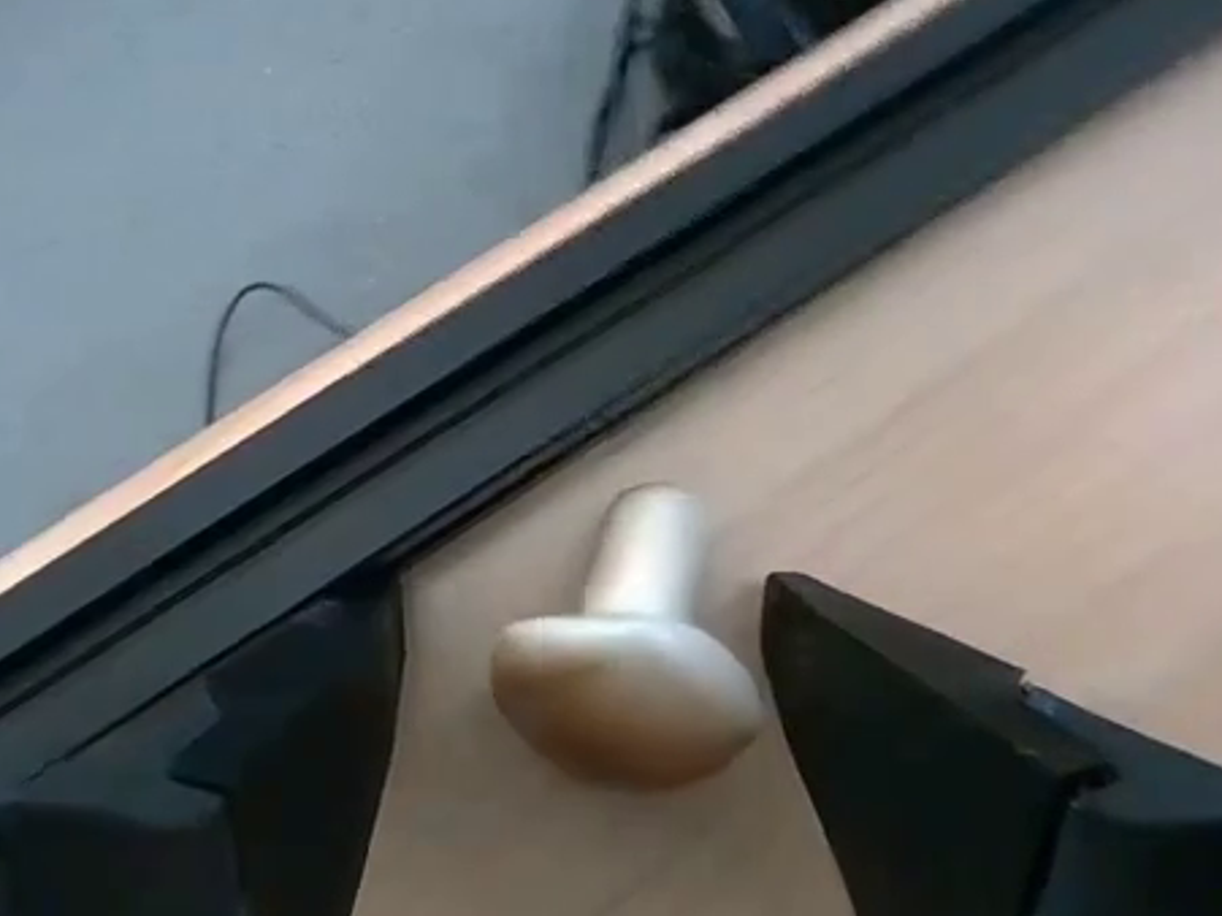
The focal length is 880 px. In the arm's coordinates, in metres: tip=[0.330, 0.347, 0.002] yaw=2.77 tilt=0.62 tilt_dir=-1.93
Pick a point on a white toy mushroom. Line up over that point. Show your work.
White toy mushroom: at (621, 676)
Going straight down, the gripper lands at: (586, 628)
Offset right in the image ≈ 0.003 m
Offset up in the image ≈ -0.007 m
Image right, in the arm's axes = (cos(yaw), sin(yaw)) = (cos(2.77), sin(2.77)) = (-0.932, 0.363)
Image up, in the arm's axes = (-sin(yaw), cos(yaw)) = (-0.363, -0.932)
Move = offset right × image right + offset up × image up = 0.003 × (-0.932, 0.363) + (-0.007) × (-0.363, -0.932) = (0.000, 0.008) m
Goal = tip + move = (0.330, 0.347) + (0.000, 0.008) = (0.330, 0.355) m
Distance to move = √(0.000² + 0.008²) = 0.008 m
Lined up already (within 0.02 m)? 0.008 < 0.02, so yes
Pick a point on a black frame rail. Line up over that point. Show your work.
Black frame rail: at (443, 443)
Going straight down, the gripper lands at: (586, 628)
Offset right in the image ≈ -0.017 m
Offset up in the image ≈ 0.020 m
Image right, in the arm's axes = (cos(yaw), sin(yaw)) = (cos(2.77), sin(2.77)) = (-0.932, 0.363)
Image up, in the arm's axes = (-sin(yaw), cos(yaw)) = (-0.363, -0.932)
Move = offset right × image right + offset up × image up = -0.017 × (-0.932, 0.363) + 0.020 × (-0.363, -0.932) = (0.009, -0.025) m
Goal = tip + move = (0.330, 0.347) + (0.009, -0.025) = (0.339, 0.322) m
Distance to move = √(0.009² + (-0.025)²) = 0.027 m
Lined up already (within 0.02 m)? 0.027 ≥ 0.02, so no
